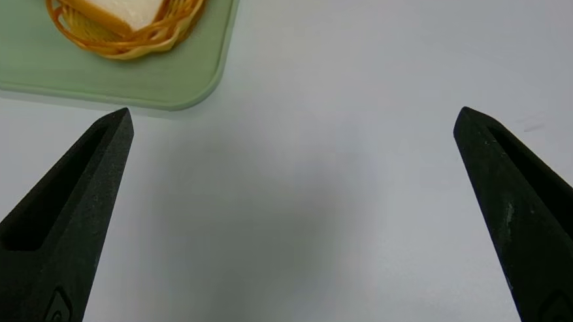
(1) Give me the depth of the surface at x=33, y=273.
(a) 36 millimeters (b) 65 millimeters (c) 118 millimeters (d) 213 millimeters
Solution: b
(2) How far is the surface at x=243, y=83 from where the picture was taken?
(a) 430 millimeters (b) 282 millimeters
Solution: b
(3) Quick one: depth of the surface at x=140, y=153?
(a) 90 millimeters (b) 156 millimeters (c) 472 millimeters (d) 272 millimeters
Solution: d
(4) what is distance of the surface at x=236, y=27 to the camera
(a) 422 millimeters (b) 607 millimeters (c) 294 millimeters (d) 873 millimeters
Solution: c
